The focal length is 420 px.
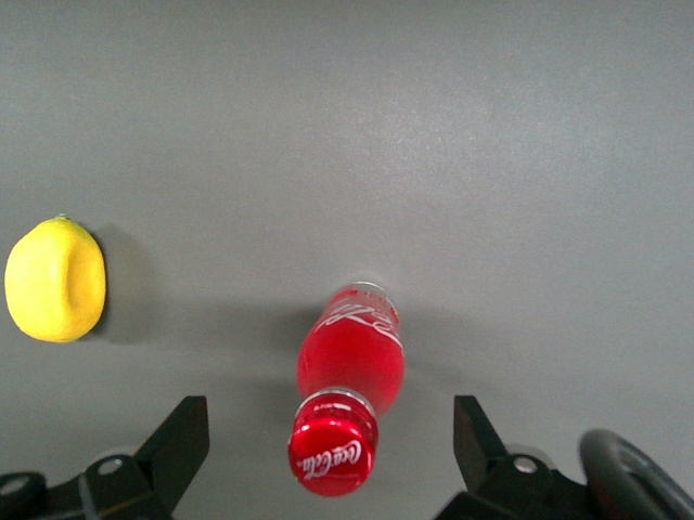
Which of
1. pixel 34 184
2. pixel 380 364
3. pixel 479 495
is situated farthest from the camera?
pixel 34 184

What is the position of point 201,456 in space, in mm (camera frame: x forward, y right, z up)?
(135, -49, -64)

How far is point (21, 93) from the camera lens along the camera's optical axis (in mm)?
298

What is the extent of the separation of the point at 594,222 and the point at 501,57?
0.127 meters

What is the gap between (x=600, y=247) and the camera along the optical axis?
0.282 meters

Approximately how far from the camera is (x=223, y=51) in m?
0.286

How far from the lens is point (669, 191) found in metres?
0.276

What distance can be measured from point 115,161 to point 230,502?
0.270m

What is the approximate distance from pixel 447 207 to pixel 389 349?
141 mm

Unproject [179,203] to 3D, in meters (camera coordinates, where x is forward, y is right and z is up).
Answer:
(0.298, -0.123, 0.041)

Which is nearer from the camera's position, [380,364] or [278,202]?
[380,364]

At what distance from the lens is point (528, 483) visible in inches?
3.46

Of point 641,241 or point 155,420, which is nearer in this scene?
point 641,241

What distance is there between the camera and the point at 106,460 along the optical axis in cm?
9.6

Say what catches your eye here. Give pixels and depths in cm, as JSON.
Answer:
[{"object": "yellow lemon", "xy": [53, 278], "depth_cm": 26.4}, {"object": "coke bottle", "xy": [350, 375], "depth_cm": 15.5}]

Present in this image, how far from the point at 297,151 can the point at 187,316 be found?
14.5 centimetres

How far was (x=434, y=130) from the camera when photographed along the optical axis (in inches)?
11.10

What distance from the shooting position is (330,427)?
12.1 centimetres
